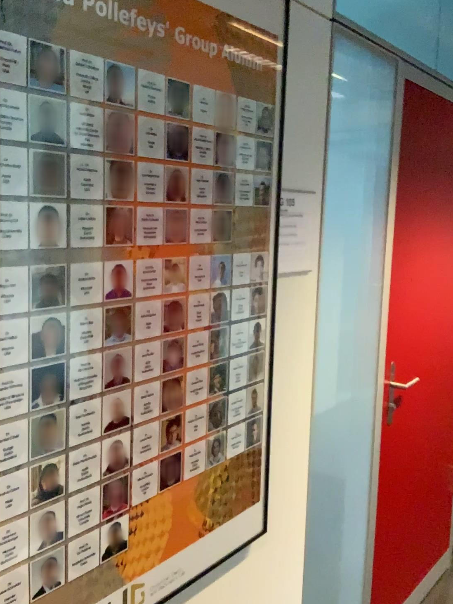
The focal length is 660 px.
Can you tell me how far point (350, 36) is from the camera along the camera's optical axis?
1847mm

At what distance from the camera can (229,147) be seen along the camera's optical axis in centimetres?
139

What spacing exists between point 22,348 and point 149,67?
544 millimetres

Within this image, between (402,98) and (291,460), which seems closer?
(291,460)

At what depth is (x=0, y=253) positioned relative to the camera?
3.18ft

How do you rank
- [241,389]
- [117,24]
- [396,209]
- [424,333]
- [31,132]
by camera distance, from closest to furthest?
[31,132] → [117,24] → [241,389] → [396,209] → [424,333]

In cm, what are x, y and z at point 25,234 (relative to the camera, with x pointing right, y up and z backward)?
(-30, 10, -100)

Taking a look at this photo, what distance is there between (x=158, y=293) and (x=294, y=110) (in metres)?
0.66

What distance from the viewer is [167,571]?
1.40 m

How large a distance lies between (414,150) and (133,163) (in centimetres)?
148

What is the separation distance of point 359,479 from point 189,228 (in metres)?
1.42

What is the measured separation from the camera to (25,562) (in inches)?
42.3

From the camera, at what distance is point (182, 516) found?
55.4 inches

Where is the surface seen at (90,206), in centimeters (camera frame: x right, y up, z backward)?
(-23, 16, -110)

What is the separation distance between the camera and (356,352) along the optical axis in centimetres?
215

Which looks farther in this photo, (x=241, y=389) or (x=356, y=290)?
(x=356, y=290)

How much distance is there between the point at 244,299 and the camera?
151 centimetres

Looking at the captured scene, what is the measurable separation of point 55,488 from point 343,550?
59.7 inches

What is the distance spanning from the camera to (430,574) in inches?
119

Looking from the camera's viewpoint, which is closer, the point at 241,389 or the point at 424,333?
the point at 241,389

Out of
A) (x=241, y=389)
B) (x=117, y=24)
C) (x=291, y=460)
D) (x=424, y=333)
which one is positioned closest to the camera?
(x=117, y=24)

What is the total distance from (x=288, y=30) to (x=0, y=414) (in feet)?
3.64

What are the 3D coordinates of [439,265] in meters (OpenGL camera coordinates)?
(0.87, 0.15, -2.70)
